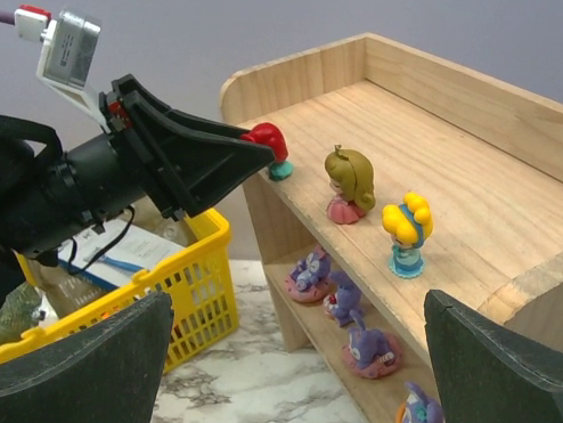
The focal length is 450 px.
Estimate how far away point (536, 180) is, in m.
0.355
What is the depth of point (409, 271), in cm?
29.6
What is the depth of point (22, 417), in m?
0.073
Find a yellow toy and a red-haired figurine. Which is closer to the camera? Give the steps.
Yellow toy: at (406, 221), depth ≈ 27.1 cm
Red-haired figurine: at (263, 133), depth ≈ 37.5 cm
Depths: 27.1 < 37.5
Answer: yellow toy
